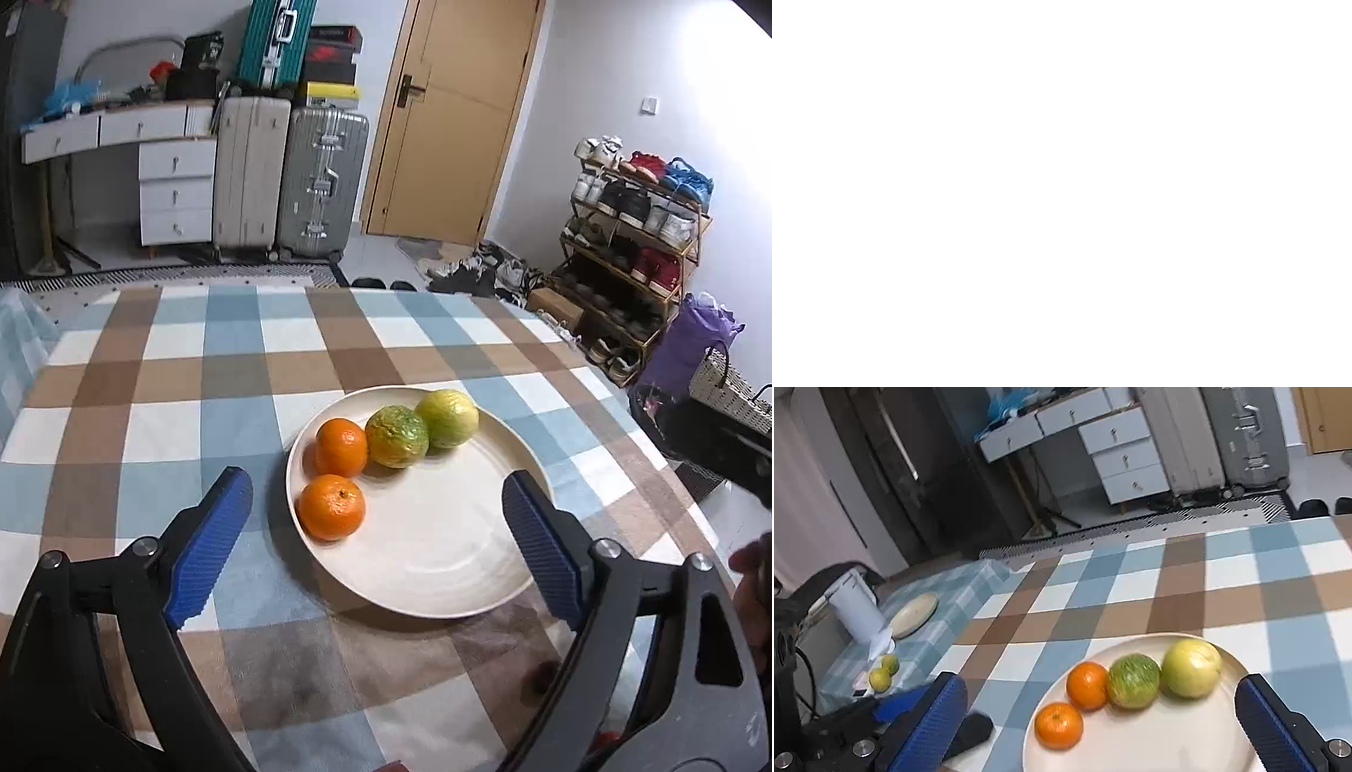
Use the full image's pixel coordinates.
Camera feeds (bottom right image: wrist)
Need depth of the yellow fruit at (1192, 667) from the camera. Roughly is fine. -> 24 centimetres.
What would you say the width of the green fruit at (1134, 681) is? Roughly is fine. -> 4 centimetres.
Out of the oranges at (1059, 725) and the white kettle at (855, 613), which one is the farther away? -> The white kettle.
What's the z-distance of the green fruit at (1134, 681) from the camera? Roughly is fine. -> 26 centimetres.
